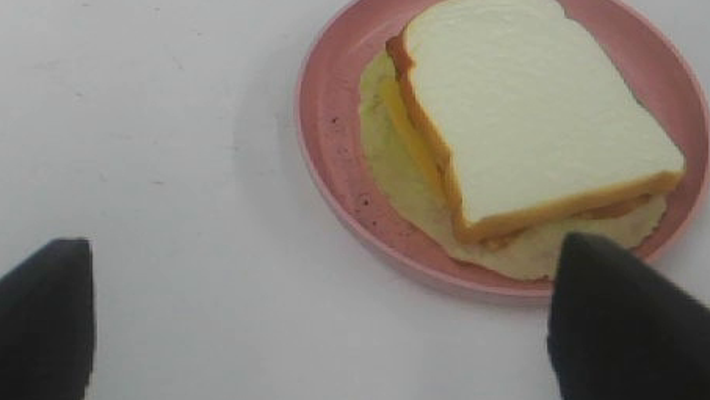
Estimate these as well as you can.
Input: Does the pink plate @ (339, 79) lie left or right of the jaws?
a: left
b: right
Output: b
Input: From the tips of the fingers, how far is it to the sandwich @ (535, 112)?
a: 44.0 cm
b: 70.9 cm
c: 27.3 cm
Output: c
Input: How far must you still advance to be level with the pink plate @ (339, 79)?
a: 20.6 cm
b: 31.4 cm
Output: b
